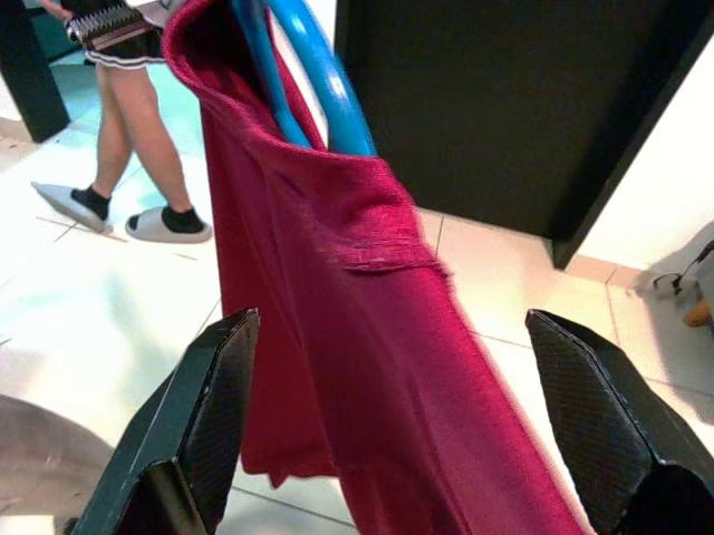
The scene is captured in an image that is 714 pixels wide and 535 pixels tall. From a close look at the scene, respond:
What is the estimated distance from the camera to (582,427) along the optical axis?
8.4 centimetres

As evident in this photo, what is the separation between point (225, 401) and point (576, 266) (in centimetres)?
144.9

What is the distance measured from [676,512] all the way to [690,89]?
4.119 feet

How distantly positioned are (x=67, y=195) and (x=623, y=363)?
1.580 meters

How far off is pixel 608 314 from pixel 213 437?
4.522ft

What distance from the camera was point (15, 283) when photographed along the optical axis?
1166 millimetres

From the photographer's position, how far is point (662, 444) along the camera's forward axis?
0.067 metres

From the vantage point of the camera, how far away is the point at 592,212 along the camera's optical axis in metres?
1.262

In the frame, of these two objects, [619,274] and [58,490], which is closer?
[58,490]

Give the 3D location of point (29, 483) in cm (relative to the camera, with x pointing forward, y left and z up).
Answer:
(43.0, 31.2, -21.2)

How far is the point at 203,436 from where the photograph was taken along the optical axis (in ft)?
0.241

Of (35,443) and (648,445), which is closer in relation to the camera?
(648,445)

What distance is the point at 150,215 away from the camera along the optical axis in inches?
51.77

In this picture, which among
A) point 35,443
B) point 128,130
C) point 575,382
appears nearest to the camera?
point 575,382

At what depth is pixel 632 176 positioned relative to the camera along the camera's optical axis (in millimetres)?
1184

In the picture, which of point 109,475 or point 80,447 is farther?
point 80,447

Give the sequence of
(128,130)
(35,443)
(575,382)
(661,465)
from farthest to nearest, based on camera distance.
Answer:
(128,130), (35,443), (575,382), (661,465)

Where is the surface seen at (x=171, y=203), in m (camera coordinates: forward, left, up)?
(1.253, 0.517, 0.161)

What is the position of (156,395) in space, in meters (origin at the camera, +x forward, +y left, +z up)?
(0.081, 0.036, -0.024)

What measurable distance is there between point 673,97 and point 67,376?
150.0cm

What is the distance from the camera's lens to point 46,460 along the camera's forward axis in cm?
44.1

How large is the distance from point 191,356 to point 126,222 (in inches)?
55.89

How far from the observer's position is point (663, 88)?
1028 millimetres
